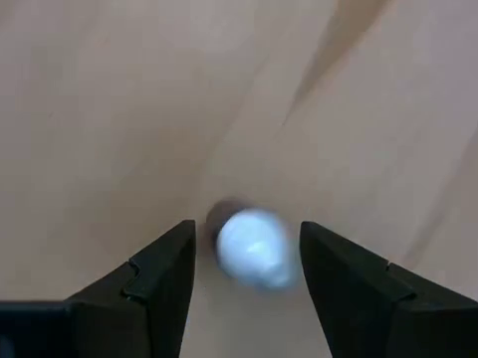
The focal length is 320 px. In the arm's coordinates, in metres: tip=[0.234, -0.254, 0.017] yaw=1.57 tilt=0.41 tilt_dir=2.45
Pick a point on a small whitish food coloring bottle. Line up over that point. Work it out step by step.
Small whitish food coloring bottle: at (252, 247)
Where the gripper would land: (254, 237)
Gap right in the picture ≈ -0.003 m
Gap up in the picture ≈ -0.002 m
Picture right, in the arm's axes = (cos(yaw), sin(yaw)) = (cos(1.57), sin(1.57)) = (0.001, 1.000)
Picture up, in the arm's axes = (-sin(yaw), cos(yaw)) = (-1.000, 0.001)
Move = gap right · picture right + gap up · picture up = -0.003 · (0.001, 1.000) + (-0.002) · (-1.000, 0.001) = (0.002, -0.003) m
Goal = tip + move = (0.234, -0.254) + (0.002, -0.003) = (0.236, -0.257) m
Distance to move = √(0.002² + (-0.003)²) = 0.004 m
Lined up to begin with (within 0.02 m)? 0.004 < 0.02, so yes
